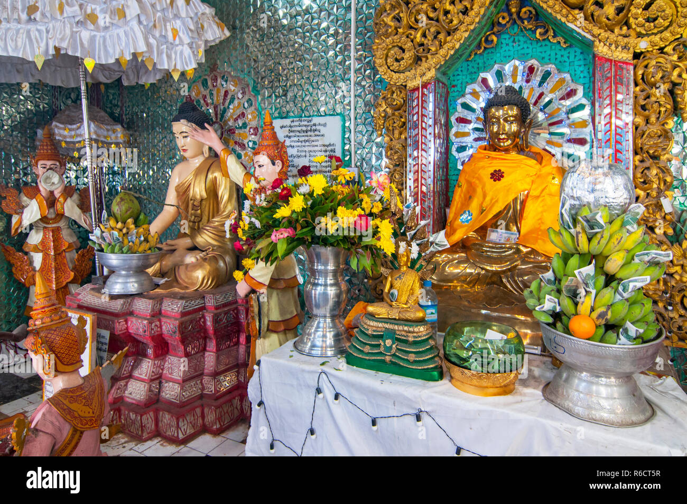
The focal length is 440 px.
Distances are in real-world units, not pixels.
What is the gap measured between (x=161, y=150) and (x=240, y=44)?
1.61 meters

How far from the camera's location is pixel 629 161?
8.99 ft

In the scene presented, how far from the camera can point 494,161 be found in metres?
3.17

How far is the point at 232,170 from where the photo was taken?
12.2ft

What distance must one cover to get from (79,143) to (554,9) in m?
5.00

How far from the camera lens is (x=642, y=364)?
4.91 ft

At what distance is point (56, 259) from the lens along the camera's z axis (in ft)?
15.1

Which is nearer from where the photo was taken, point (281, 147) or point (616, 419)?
point (616, 419)

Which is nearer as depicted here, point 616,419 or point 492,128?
point 616,419

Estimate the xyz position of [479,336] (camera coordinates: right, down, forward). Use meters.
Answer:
(0.54, 0.34, 1.77)

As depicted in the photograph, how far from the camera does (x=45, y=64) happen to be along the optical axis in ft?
14.5

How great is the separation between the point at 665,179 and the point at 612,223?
1620 millimetres

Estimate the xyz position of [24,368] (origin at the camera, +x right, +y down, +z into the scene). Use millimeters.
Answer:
(-2958, 1077, 4094)

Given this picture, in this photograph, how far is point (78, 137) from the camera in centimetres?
507

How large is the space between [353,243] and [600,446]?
48.9 inches

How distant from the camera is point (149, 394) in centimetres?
308

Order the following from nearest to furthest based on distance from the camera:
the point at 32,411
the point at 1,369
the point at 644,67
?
the point at 644,67
the point at 32,411
the point at 1,369

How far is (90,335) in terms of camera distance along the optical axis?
2.98 meters

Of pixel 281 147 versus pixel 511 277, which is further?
pixel 281 147

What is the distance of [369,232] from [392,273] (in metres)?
0.23

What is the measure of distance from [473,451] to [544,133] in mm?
2593

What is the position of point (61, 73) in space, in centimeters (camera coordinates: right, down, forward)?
(-294, -186, 460)

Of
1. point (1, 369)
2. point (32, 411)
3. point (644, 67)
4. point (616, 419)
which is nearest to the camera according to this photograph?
point (616, 419)
